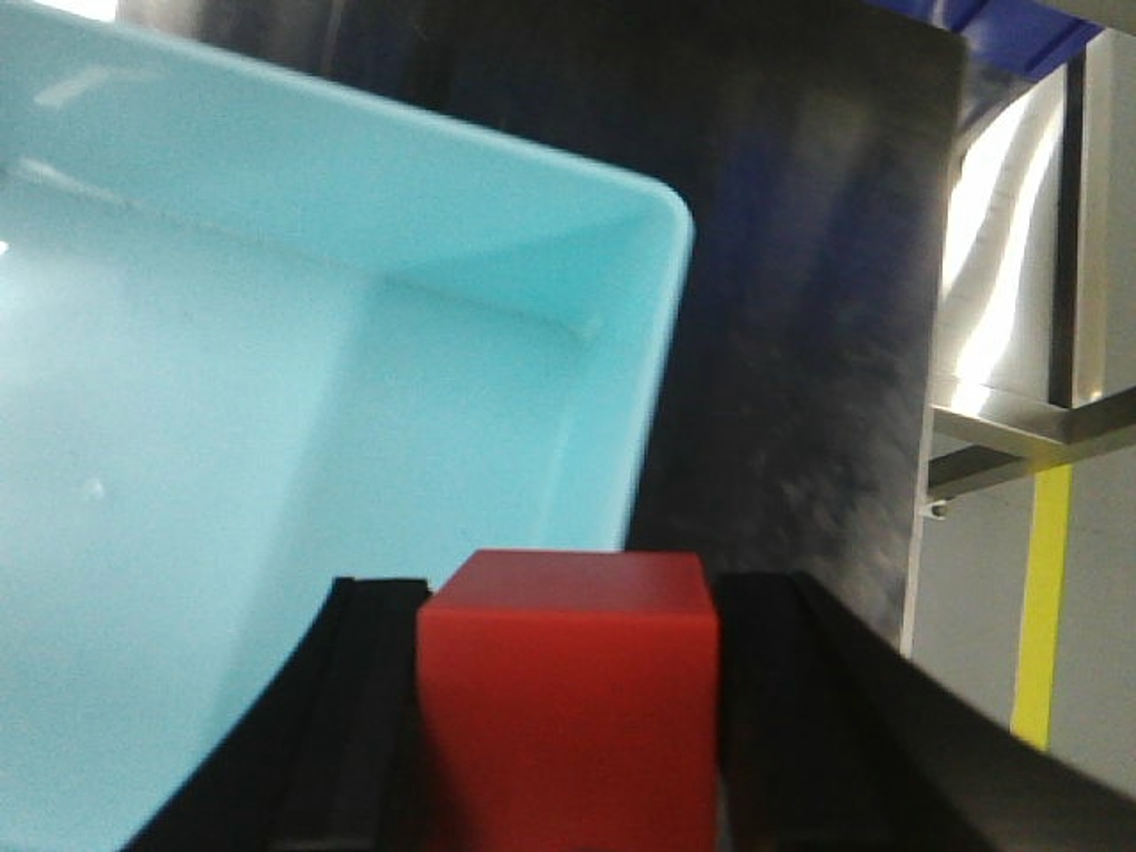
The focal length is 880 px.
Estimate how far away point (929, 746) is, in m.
0.07
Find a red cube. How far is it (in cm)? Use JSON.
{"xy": [570, 664], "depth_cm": 9.5}
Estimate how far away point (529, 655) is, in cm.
9.5
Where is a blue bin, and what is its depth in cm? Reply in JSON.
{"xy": [329, 329], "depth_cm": 33.3}
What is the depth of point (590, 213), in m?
0.28
